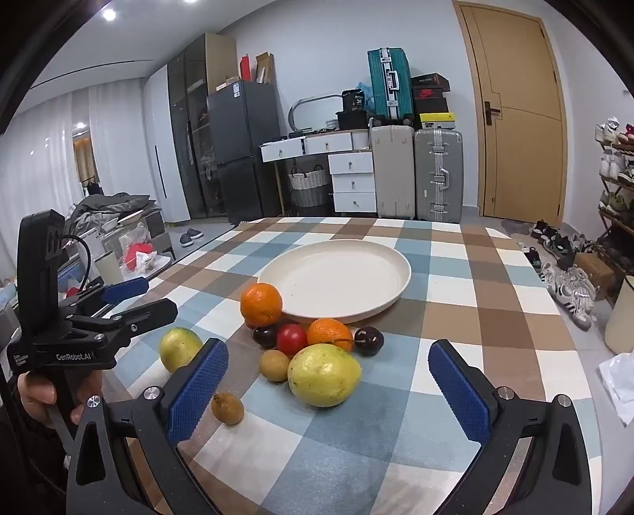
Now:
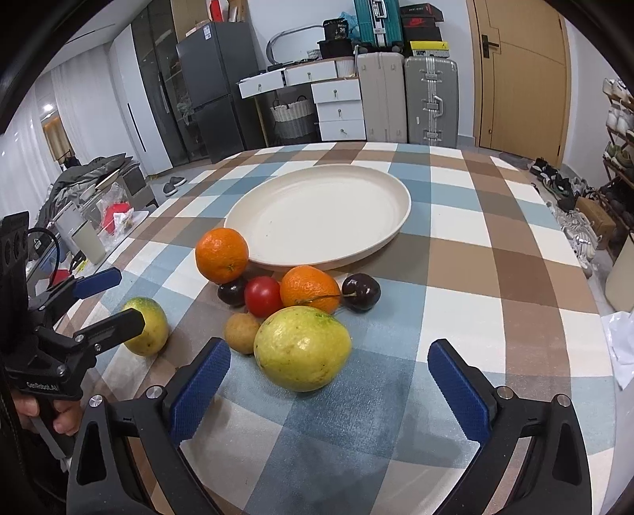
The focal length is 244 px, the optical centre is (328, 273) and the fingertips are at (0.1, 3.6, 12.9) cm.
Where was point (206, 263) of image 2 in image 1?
[250, 308]
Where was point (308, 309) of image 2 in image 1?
[331, 345]
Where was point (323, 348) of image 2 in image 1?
[342, 370]
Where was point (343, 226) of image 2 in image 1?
[356, 291]
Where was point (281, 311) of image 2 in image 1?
[310, 346]
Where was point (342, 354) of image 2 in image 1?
[356, 377]
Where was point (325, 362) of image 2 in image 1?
[343, 381]
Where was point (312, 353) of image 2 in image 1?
[334, 373]
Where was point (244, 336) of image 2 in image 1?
[276, 366]
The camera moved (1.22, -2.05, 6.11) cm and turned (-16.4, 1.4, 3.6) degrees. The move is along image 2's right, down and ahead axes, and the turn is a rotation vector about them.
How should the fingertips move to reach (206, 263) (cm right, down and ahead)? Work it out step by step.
Same point in image 1: (250, 308)
Lens distortion: too large to triangulate
Depth by eye ~ 18.3 cm
Right of the camera ~ -10.1 cm
Down from the camera ~ -0.8 cm
From the fingertips = (right, down, depth) - fingertips = (-10.1, -0.8, 18.3) - (0.1, 3.6, 12.9) = (-10.2, -4.4, 5.4) cm
Between the fingers? no
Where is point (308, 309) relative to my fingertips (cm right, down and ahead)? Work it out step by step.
Same point in image 1: (331, 345)
Lens distortion: small
Without the rotation = (331, 345) rotated by (16.4, -1.4, -3.6) degrees = (327, 273)
Parallax in y = 273 - 309 = -36 px
Pixels from centre = 273 - 273 = 0 px
Depth = (focal length * move down - pixels from centre * move ahead) / parallax = (244 * (-2.05) - 0 * 6.11) / (-36) = (-500.2 - 0) / (-36) = -500.2 / (-36) = 13.9 cm
Right of the camera = (x - centre x) * depth / focal length = (308 - 328) * 13.9 / 244 = -1.1 cm
Down from the camera = (y - centre y) * depth / focal length = (309 - 273) * 13.9 / 244 = 2.1 cm
From the fingertips = (right, down, depth) - fingertips = (-1.1, 2.1, 13.9) - (0.1, 3.6, 12.9) = (-1.2, -1.5, 1.0) cm
Between the fingers? maybe
